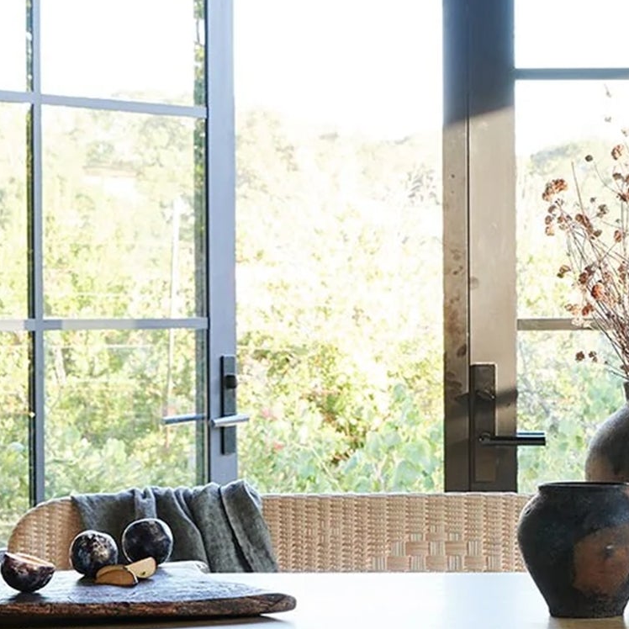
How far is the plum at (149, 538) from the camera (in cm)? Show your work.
Edges: (120, 541), (173, 541)
True size ≈ 7.8 cm
Apparent size = 173 − 120 = 53 px
Focal length ≈ 2070 px
Depth = focal length × true size / apparent size = 2070 × 7.8 / 53 = 304.6 cm
